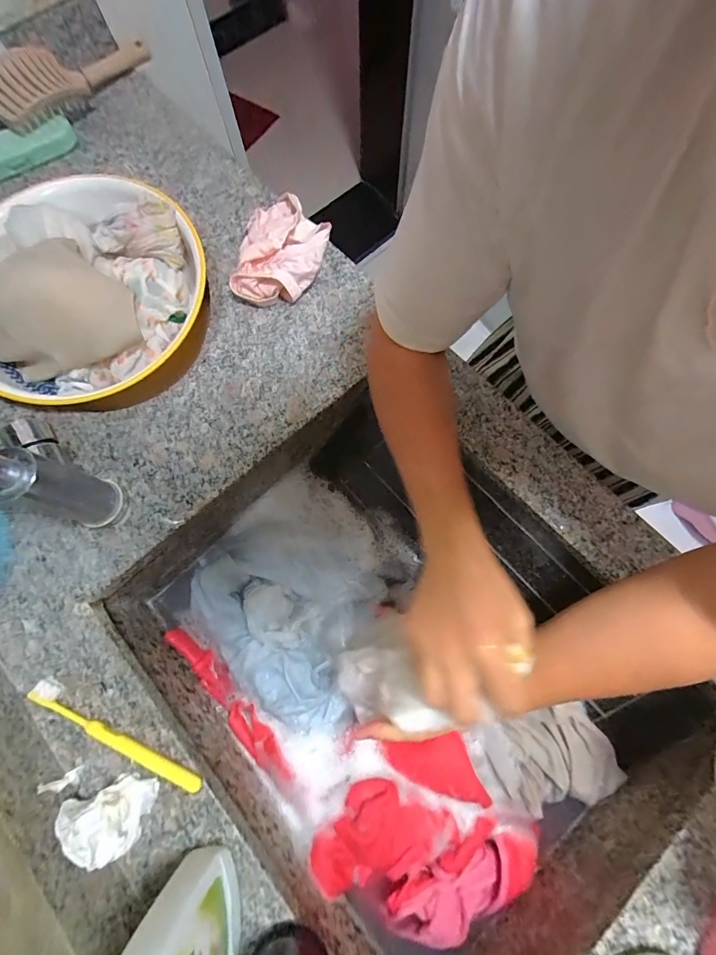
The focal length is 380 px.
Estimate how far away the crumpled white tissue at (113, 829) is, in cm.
31.3
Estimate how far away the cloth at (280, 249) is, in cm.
47.4
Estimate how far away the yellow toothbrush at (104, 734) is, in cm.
34.1
